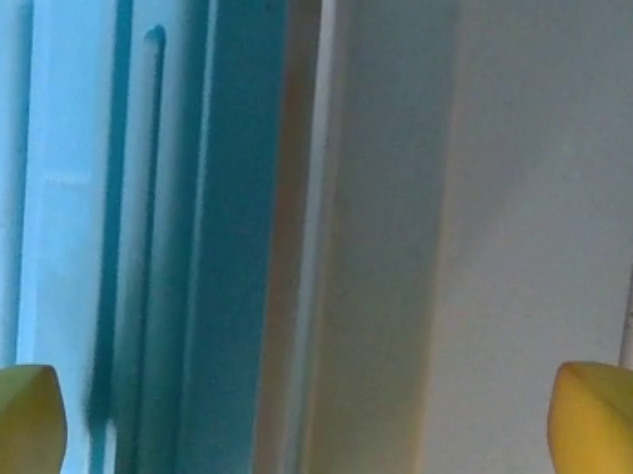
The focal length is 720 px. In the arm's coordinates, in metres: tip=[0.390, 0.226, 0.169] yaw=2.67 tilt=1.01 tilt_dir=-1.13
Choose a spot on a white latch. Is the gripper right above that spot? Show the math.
White latch: pixel (383, 203)
Going straight down, the gripper lands at: (305, 400)
Gap right in the picture ≈ -0.015 m (as if seen from straight overhead; perspective puts the point's pixel right of the landing spot)
Gap up in the picture ≈ 0.025 m
Picture right, in the arm's axes = (cos(yaw), sin(yaw)) = (cos(2.67), sin(2.67)) = (-0.891, 0.454)
Picture up, in the arm's axes = (-sin(yaw), cos(yaw)) = (-0.454, -0.891)
Move = gap right × picture right + gap up × picture up = -0.015 × (-0.891, 0.454) + 0.025 × (-0.454, -0.891) = (0.002, -0.029) m
New position = tip + move = (0.390, 0.226) + (0.002, -0.029) = (0.392, 0.197) m
Distance to move = √(0.002² + (-0.029)²) = 0.029 m
Lined up (within 0.02 m)? 0.029 ≥ 0.02, so no
